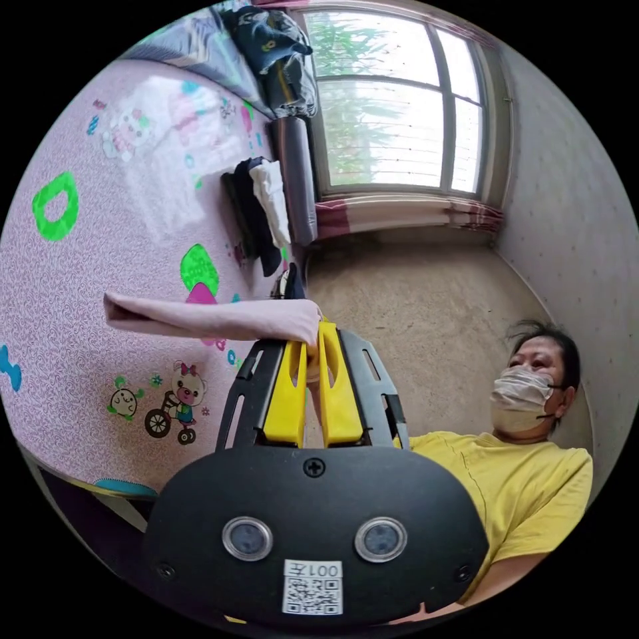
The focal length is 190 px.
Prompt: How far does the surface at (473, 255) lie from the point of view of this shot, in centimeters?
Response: Roughly 152.6 centimeters.

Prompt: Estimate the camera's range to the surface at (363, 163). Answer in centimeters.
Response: Roughly 136.0 centimeters from the viewpoint.

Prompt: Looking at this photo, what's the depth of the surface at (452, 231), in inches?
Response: About 61.9 inches.

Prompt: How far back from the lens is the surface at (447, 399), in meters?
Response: About 0.836 meters.

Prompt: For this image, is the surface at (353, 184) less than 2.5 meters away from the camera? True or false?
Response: True.

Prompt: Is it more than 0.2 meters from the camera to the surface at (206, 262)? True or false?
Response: True.

